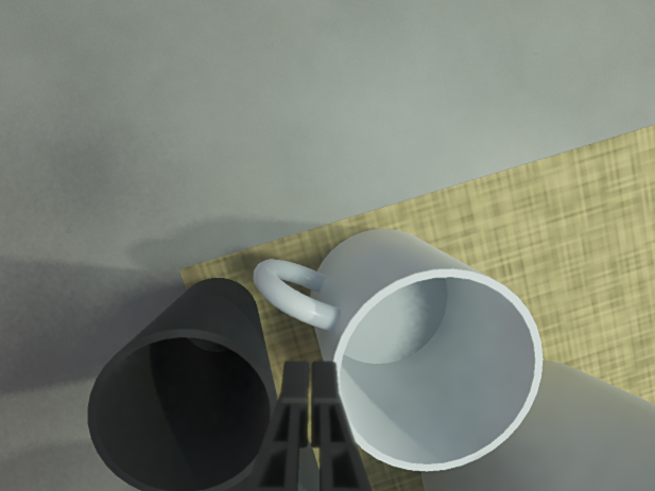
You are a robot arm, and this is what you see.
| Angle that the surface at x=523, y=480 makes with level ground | 82° |
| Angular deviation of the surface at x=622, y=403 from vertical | 8° |
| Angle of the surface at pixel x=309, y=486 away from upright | 6° |
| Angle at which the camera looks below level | 76° |
